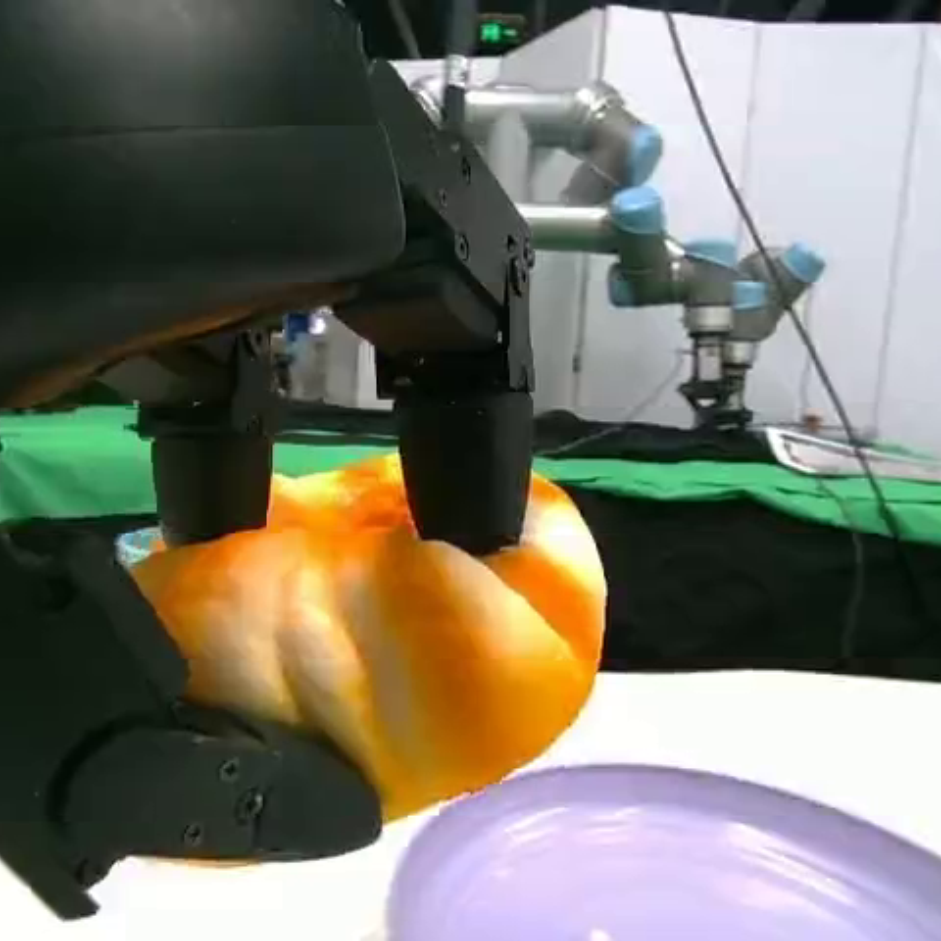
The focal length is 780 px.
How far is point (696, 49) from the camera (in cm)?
195.7
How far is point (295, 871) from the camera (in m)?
0.285
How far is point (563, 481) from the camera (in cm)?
79.1
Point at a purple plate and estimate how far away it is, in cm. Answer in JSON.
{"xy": [704, 871], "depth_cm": 28.6}
